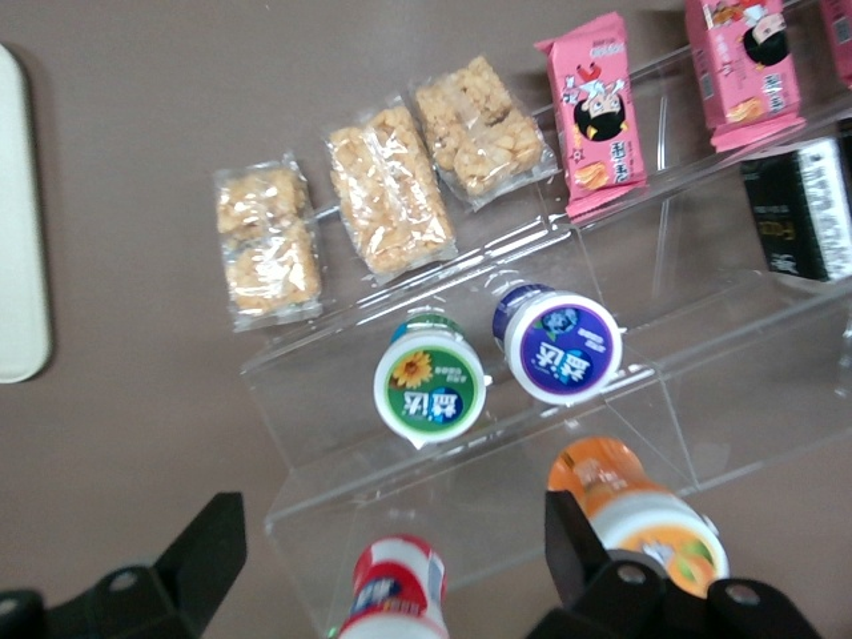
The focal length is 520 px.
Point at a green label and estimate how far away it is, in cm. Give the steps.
Location: (433, 389)
Edges: (400, 358), (460, 418)
Apparent span = √((460 - 400)² + (418 - 358)²) = 85 px
Actual span ≈ 4.2 cm
Depth = focal length × actual span / apparent span = 520 × 4.2 / 85 = 25.7 cm
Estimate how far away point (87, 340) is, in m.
0.421
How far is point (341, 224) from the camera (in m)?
0.402
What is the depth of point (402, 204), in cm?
35.1
